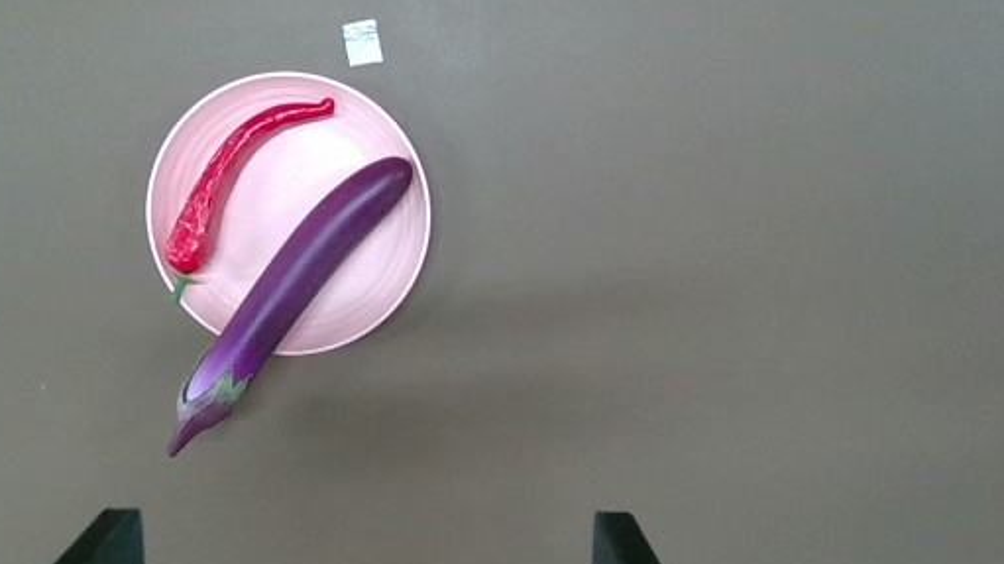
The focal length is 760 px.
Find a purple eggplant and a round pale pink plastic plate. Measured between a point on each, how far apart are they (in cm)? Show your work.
Purple eggplant: pixel (358, 203), depth ≈ 50.8 cm
Round pale pink plastic plate: pixel (309, 158), depth ≈ 54.1 cm
Offset in the image plane ≈ 5.0 cm
Depth offset = 54.1 - 50.8 = 3.3 cm
Total distance = √(offset in the image plane² + depth offset²) = √(5.0² + 3.3²) = 6.0 cm
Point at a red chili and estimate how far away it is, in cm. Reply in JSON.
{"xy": [191, 240], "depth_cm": 52.2}
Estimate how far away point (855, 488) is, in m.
0.580
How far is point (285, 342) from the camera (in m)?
0.542
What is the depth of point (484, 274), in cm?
56.0
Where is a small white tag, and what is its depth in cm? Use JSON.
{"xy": [362, 44], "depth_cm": 54.0}
